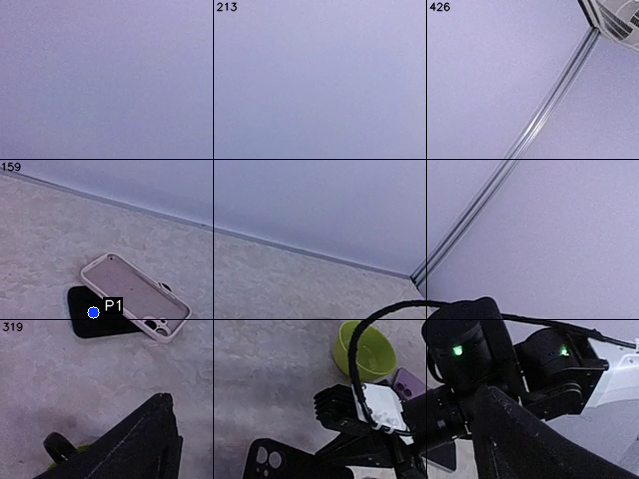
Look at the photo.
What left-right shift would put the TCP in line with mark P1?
0.280 meters to the left
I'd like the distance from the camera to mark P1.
0.366 meters
